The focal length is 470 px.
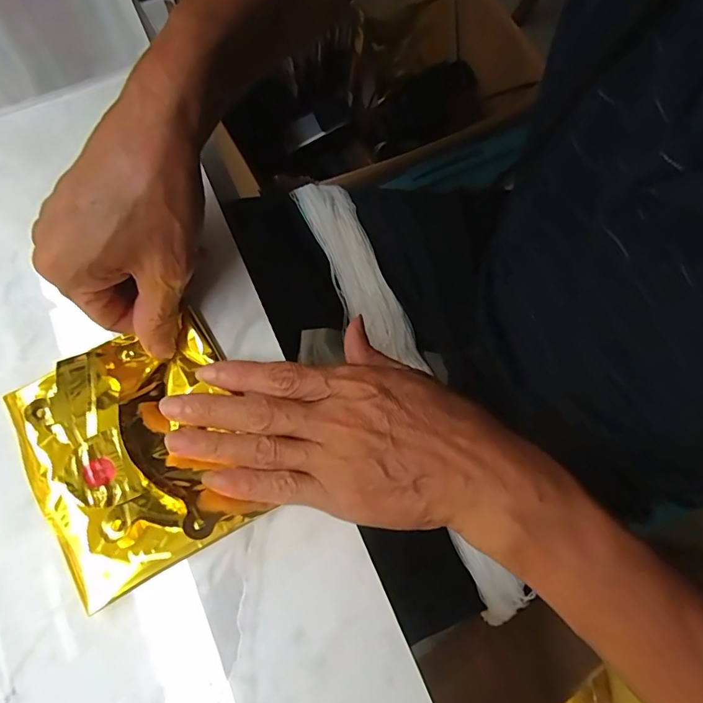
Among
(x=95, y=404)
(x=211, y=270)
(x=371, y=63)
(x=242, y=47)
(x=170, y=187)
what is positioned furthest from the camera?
(x=371, y=63)

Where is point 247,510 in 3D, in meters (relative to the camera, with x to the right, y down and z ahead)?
(-0.056, 0.086, 0.253)

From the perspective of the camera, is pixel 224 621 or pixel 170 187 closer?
pixel 170 187

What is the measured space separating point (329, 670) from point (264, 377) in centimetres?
15.6

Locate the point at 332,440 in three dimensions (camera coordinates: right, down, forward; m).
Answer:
(-0.010, 0.046, 0.245)

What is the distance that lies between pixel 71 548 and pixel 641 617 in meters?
0.281

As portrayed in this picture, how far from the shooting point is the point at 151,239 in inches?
8.70

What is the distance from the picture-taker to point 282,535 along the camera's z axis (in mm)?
262

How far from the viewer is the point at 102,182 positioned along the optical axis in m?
0.211

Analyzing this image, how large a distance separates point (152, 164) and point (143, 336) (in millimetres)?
98

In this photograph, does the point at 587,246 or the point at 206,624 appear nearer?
the point at 206,624

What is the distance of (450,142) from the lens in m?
0.672

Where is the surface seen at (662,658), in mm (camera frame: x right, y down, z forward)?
(140, 138, 217)

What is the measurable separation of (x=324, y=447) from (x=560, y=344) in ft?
0.671

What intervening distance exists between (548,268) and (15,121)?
0.384 metres

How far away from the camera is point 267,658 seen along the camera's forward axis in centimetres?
24.7

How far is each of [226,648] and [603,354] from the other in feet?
0.932

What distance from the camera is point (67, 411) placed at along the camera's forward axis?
26.3 centimetres

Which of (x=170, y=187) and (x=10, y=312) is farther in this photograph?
(x=10, y=312)

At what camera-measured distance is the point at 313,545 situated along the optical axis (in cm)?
26.3

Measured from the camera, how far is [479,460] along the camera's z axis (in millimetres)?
238

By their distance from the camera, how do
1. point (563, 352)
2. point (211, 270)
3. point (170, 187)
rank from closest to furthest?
point (170, 187) → point (211, 270) → point (563, 352)

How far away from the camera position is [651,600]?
22.0cm
